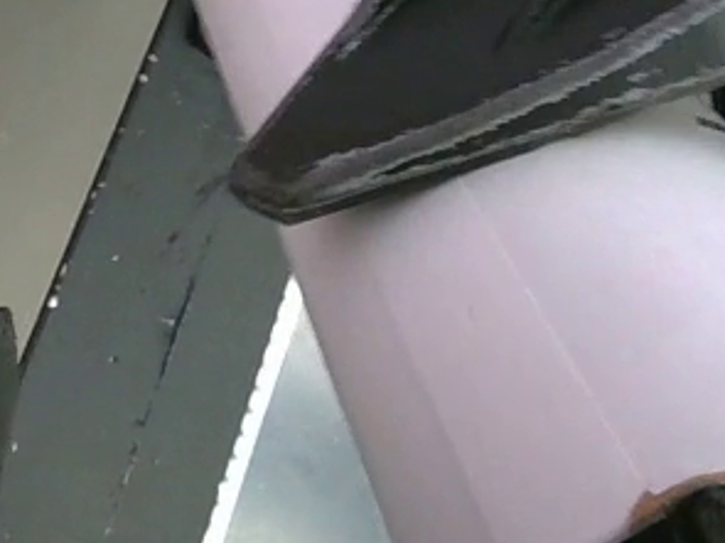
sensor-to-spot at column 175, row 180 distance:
41.1 cm.
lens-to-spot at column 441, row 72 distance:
11.5 cm.
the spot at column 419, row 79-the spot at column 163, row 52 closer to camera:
The spot at column 419, row 79.
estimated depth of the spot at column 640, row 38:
10.6 cm.
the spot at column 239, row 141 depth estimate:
43.5 cm.
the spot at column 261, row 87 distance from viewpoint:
15.4 cm.
